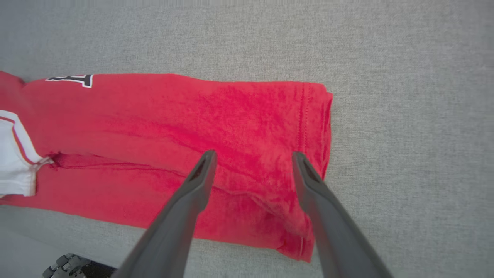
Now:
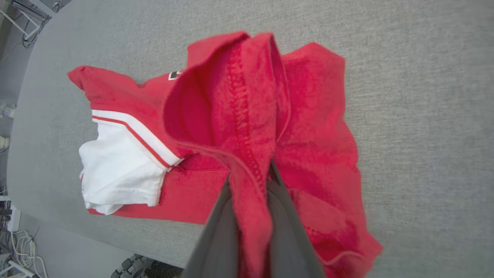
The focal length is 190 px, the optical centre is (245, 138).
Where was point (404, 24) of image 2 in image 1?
[307, 66]
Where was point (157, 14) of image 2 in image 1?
[102, 13]
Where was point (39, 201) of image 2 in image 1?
out of view
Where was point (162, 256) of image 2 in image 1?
[88, 254]
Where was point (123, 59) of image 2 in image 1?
[62, 54]
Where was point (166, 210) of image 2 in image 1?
[91, 211]
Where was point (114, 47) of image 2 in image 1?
[55, 39]
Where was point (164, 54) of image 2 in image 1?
[103, 56]
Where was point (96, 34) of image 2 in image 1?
[39, 22]
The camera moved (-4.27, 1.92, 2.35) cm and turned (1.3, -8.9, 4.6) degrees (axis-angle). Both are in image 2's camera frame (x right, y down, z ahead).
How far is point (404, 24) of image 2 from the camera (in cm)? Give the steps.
In image 1: (307, 66)
Lens distortion: too large to triangulate
Depth by eye ≈ 13.4 cm
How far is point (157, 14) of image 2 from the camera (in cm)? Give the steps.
In image 1: (102, 13)
Lens distortion: too large to triangulate
Depth by eye ≈ 23.9 cm
